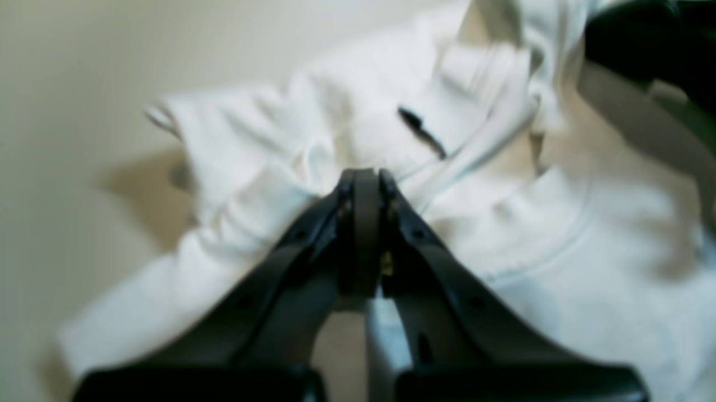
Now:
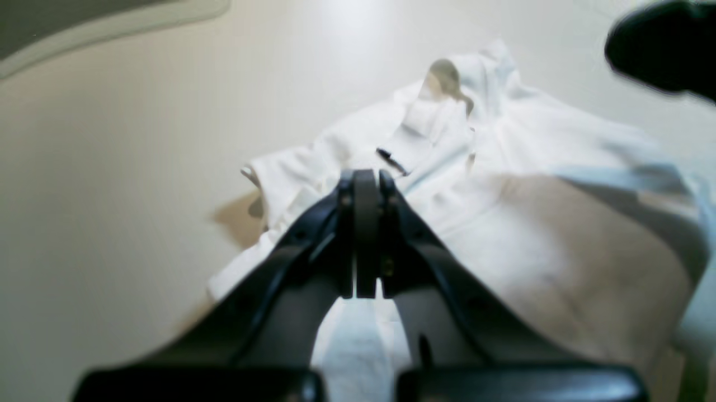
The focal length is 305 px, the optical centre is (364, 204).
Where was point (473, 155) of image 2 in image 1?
[539, 136]
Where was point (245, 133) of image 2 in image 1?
[164, 36]
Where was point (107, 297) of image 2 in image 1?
out of view
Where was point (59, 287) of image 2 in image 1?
out of view
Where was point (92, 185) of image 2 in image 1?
out of view
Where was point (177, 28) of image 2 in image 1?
out of view
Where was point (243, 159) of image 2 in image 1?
[157, 84]
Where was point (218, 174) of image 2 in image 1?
[111, 106]
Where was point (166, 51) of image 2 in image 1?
out of view
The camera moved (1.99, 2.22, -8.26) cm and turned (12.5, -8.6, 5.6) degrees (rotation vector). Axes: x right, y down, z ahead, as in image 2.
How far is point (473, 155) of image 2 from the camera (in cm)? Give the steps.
Match in image 1: (539, 136)
Lens distortion: small
Without the rotation = (539, 136) rotated by (-12.5, 8.6, -5.6) degrees = (594, 180)
Disparity in x = 594 - 473 = 121 px
Pixels from centre = 594 - 364 = 230 px
Depth = (focal length * move right - pixels from centre * move ahead) / disparity = (305 * 1.99 - 230 * (-8.26)) / 121 = (606.95 - (-1899.8)) / 121 = 2506.75 / 121 = 20.7 cm
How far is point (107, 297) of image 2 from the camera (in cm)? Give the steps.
Match in image 1: out of view, so can't triangulate
Estimated depth ≈ 20.3 cm
